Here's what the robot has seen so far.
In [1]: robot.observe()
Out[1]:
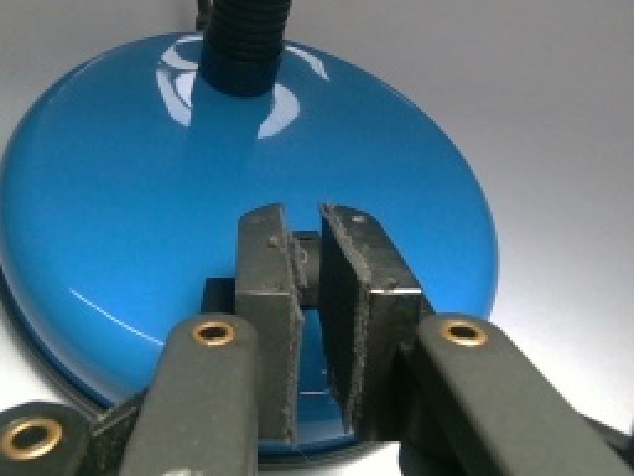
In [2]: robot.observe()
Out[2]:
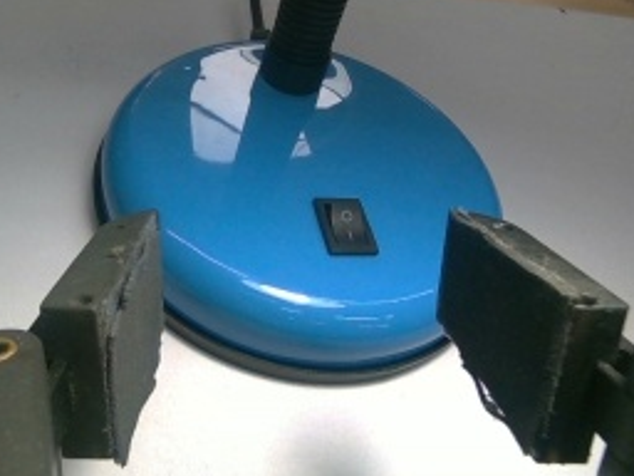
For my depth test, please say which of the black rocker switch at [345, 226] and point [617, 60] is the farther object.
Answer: Point [617, 60]
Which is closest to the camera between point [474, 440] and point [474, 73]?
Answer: Point [474, 440]
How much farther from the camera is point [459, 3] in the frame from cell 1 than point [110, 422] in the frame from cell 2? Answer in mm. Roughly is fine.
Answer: 227 millimeters
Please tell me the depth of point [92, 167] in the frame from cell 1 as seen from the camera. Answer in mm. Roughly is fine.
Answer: 129 millimeters
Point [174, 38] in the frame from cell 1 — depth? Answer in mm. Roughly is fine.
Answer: 170 millimeters
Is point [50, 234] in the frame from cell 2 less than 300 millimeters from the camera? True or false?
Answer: True
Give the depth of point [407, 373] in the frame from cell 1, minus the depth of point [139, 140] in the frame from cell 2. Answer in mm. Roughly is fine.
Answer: -84 millimeters
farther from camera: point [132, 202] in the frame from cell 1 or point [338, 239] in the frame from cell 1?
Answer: Point [132, 202] in the frame from cell 1
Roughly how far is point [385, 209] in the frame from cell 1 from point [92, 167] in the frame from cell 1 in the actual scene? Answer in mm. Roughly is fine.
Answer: 77 millimeters
